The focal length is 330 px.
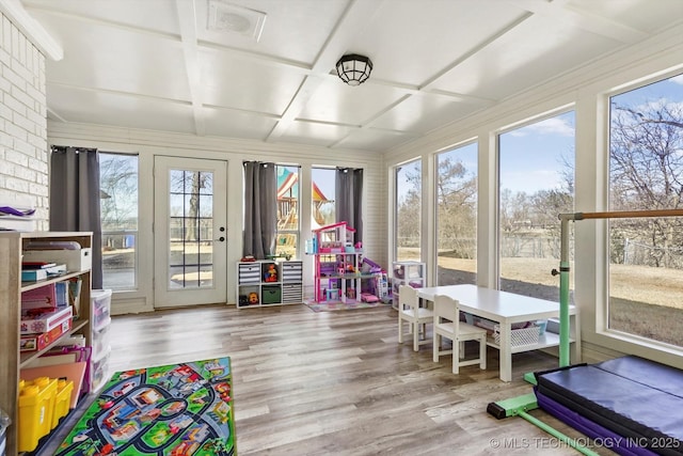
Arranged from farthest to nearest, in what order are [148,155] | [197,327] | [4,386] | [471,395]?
1. [148,155]
2. [197,327]
3. [471,395]
4. [4,386]

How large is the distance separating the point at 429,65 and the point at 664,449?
9.10 ft

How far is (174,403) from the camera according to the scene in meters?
2.19

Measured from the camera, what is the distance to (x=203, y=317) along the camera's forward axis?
424 centimetres

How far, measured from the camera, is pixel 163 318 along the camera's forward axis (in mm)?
4203

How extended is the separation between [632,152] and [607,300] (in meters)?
1.21

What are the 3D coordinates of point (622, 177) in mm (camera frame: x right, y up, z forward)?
(2269, 405, 2662)

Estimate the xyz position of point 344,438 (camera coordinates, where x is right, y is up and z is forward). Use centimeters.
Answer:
(1, -117, 184)

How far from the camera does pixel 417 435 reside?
6.12ft

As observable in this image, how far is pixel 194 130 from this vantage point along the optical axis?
15.3 ft

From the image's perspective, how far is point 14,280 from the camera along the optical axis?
5.08 ft

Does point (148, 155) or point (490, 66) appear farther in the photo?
point (148, 155)

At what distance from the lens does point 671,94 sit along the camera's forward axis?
2.39 m

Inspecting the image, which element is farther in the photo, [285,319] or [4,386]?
[285,319]

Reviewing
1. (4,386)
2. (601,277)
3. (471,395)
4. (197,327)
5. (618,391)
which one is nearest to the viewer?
(4,386)

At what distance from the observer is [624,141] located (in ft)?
8.68

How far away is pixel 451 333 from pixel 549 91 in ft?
7.82

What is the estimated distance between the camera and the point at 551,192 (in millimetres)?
3217

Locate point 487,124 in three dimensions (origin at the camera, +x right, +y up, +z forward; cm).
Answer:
(165, 118, 375)

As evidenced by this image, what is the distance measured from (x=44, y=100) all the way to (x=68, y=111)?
1769 millimetres

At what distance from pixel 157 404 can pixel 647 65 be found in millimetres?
4159

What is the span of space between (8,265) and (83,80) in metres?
2.25

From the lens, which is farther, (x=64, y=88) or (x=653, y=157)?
(x=64, y=88)
